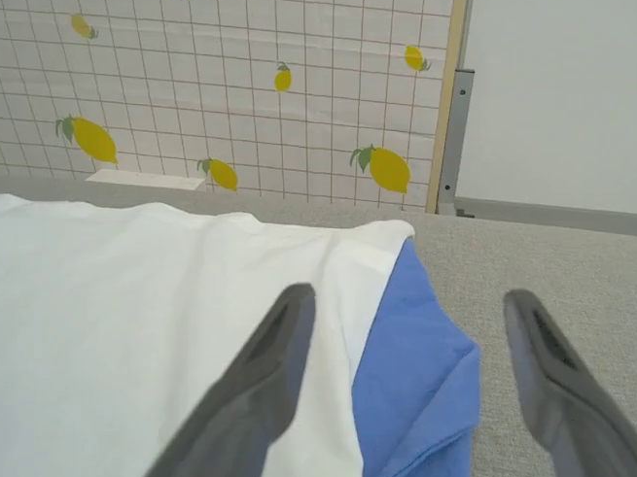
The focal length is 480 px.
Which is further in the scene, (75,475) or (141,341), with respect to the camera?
(141,341)

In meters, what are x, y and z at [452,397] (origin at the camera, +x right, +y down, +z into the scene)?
(0.061, 0.073, 0.209)

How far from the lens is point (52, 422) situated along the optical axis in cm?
23.1

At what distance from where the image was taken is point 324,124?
3.031 feet

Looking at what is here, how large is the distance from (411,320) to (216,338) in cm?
11.0

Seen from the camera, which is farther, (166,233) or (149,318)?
(166,233)

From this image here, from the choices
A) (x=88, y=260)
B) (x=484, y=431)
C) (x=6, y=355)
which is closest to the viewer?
(x=484, y=431)

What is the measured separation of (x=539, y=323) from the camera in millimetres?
85

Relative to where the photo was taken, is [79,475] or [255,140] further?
[255,140]

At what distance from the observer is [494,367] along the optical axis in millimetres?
254

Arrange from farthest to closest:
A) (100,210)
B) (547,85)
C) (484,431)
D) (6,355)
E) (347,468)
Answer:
(547,85), (100,210), (6,355), (484,431), (347,468)

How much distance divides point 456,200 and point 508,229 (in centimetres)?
73.6

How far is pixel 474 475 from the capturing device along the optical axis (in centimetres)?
19.9

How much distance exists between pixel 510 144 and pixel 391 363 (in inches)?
34.97

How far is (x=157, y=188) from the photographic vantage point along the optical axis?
1.576 feet

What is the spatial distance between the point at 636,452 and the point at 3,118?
123.1cm

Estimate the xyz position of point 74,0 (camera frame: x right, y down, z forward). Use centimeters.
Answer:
(-42.0, -41.4, 90.4)

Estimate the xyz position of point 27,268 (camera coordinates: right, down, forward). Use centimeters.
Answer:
(-18.6, 2.0, 33.6)

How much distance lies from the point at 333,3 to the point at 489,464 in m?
0.791

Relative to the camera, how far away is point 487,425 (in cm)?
22.2

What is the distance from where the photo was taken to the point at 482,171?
1044 millimetres

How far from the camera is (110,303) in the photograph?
304 mm

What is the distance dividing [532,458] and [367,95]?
76.6 centimetres
